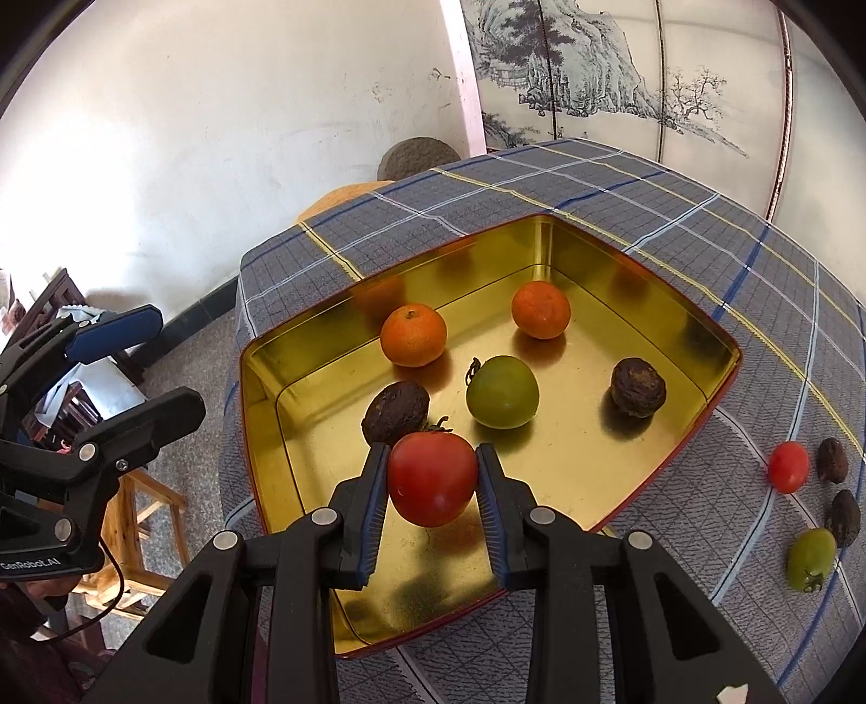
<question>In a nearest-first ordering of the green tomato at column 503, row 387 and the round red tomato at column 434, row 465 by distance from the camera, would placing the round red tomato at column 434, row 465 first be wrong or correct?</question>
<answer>correct</answer>
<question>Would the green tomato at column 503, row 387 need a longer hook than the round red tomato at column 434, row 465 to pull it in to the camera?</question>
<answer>yes</answer>
